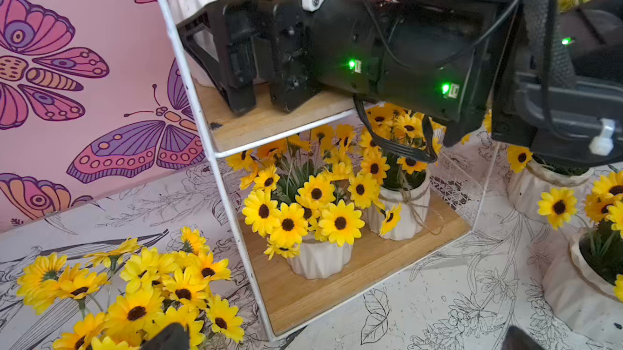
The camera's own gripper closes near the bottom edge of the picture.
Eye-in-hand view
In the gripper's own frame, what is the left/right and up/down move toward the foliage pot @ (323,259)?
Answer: left by 2.6 cm / down by 16.7 cm
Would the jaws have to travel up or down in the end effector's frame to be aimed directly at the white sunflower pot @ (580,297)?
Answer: down
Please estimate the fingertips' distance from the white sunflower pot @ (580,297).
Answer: about 34.9 cm
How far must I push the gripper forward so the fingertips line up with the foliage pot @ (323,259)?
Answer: about 21.6 cm
